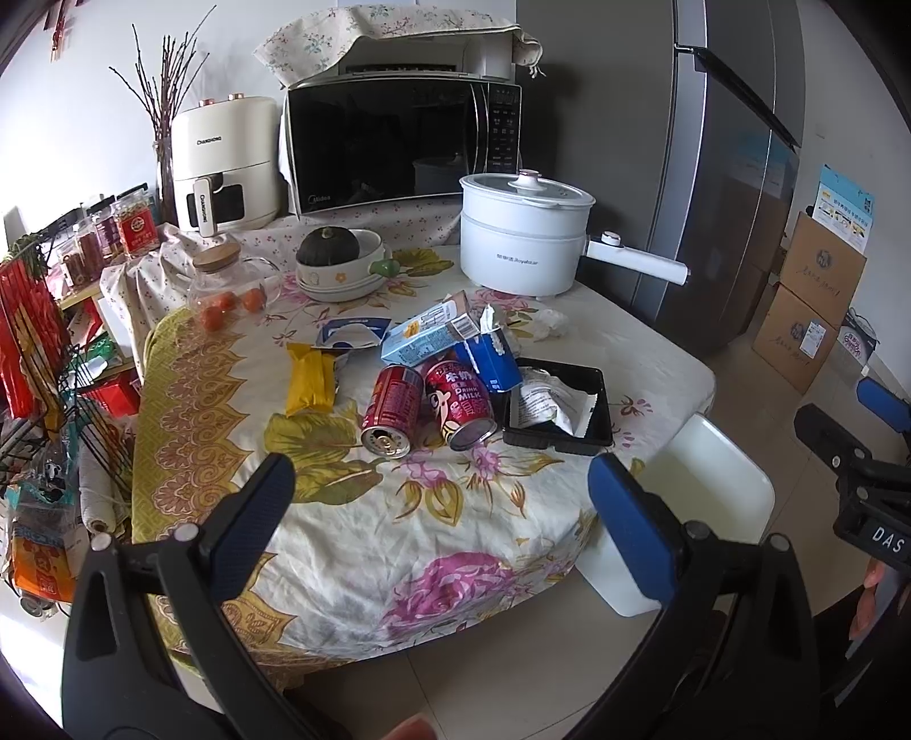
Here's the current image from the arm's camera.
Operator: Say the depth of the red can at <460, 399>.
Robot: I'd estimate 331 millimeters.
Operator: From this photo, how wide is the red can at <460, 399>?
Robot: Close to 56 millimeters.
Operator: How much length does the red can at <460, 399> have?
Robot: Somewhere around 92 millimeters.
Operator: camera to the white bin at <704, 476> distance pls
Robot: About 428 millimeters from the camera.
